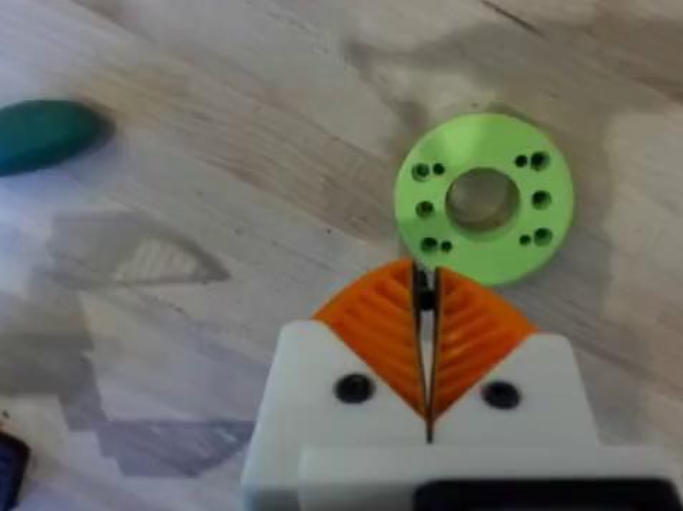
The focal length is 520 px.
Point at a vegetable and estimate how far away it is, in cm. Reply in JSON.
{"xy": [29, 136], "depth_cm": 26.5}
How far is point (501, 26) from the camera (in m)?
0.26
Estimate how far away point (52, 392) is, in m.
0.34
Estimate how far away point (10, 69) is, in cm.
28.2
